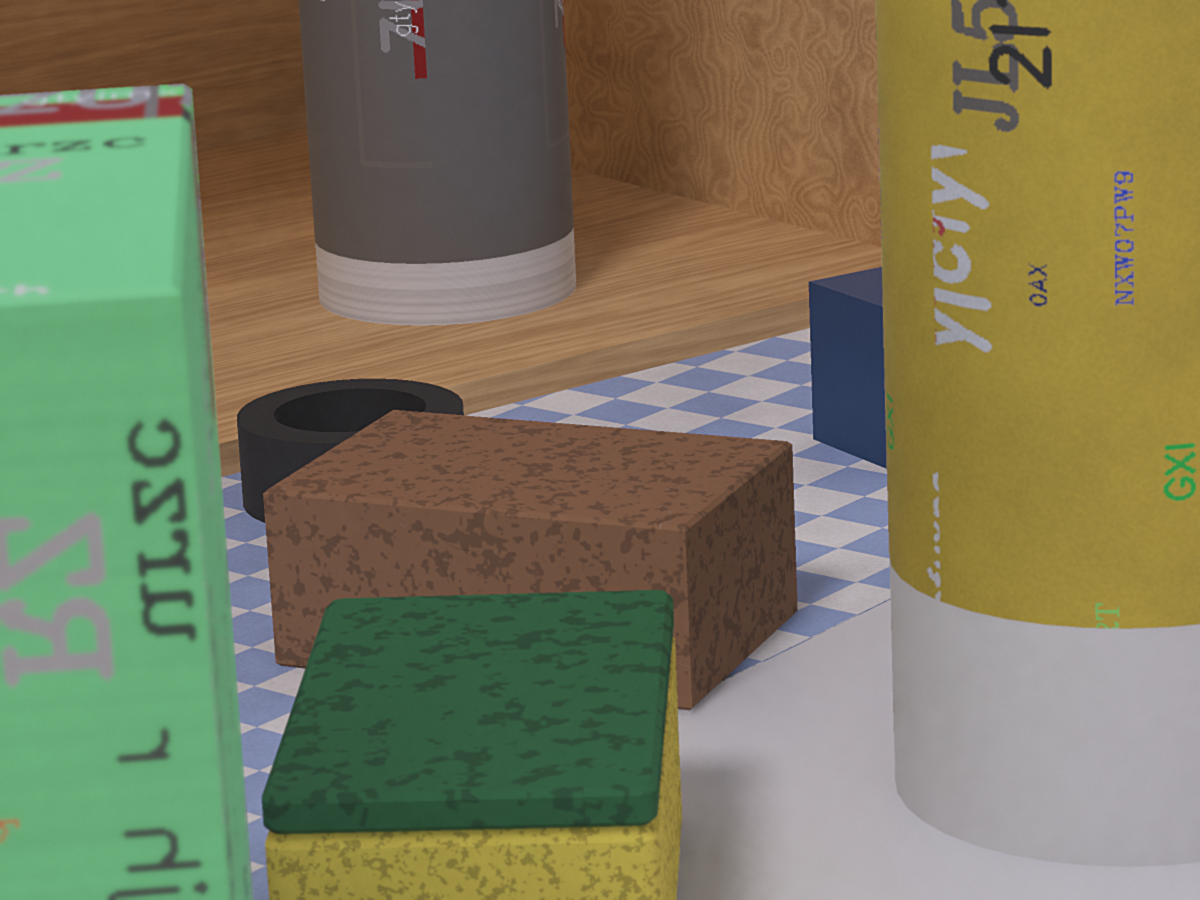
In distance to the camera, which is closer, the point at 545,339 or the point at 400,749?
the point at 400,749

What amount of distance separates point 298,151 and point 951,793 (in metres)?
0.520

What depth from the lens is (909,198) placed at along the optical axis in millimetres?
612

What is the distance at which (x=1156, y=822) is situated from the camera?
619mm

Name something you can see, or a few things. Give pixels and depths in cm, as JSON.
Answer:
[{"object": "sponge", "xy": [482, 752], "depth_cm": 56.9}]

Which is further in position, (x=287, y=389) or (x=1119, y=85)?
(x=287, y=389)

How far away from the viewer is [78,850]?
14.16 inches

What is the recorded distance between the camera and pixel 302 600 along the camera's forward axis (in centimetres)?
72.0

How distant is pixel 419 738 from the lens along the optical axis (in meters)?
0.576

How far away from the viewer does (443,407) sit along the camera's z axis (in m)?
0.818

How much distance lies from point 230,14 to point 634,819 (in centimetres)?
60.3

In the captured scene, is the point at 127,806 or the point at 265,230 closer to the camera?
the point at 127,806

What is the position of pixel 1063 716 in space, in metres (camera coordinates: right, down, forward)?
(0.073, 0.042, 0.616)

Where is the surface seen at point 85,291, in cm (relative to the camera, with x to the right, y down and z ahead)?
(-4.5, -1.4, 34.5)

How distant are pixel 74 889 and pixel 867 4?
2.070 feet

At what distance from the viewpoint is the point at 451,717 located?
1.914ft

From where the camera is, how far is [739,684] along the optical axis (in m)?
0.708

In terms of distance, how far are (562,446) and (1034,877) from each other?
154 mm
